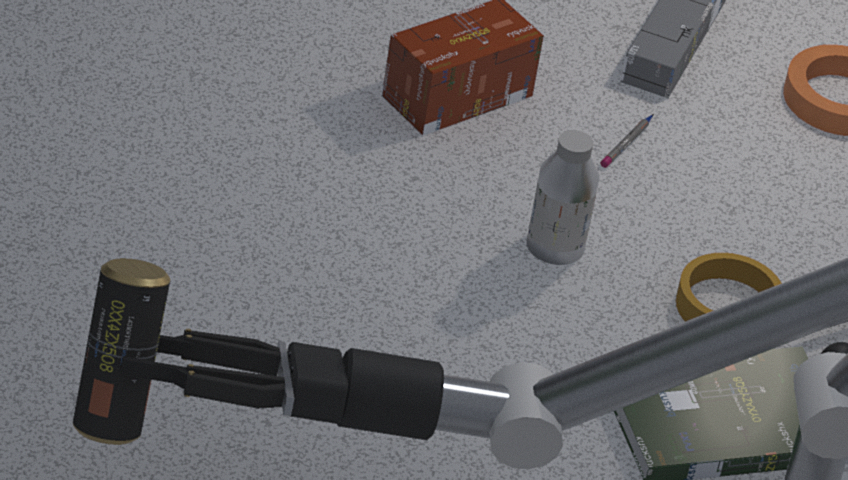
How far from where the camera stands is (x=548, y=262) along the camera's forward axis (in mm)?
2805

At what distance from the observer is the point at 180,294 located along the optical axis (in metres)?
2.72

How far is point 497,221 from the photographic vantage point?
9.319ft

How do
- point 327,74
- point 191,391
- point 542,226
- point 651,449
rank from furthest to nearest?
point 327,74 → point 542,226 → point 651,449 → point 191,391

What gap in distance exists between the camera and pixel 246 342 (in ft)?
8.16

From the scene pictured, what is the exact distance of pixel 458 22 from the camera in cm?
293.5

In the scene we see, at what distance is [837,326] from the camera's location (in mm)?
2790

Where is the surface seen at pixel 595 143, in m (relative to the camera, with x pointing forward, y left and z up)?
(2.942, -0.157, 0.088)

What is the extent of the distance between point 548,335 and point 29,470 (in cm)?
47.2

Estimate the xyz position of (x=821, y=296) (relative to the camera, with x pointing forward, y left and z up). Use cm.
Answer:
(238.7, -29.5, -4.2)

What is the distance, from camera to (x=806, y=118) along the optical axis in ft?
9.85

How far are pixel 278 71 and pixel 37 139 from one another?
0.25m

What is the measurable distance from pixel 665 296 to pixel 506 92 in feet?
0.92

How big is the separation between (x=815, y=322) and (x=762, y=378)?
1.011ft

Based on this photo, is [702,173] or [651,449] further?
[702,173]

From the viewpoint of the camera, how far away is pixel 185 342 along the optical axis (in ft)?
8.08

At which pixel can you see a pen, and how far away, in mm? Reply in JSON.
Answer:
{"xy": [625, 142], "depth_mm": 2936}

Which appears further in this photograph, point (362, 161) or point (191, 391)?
point (362, 161)

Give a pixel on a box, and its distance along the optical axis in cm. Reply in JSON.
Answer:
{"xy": [462, 65], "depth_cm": 289.1}
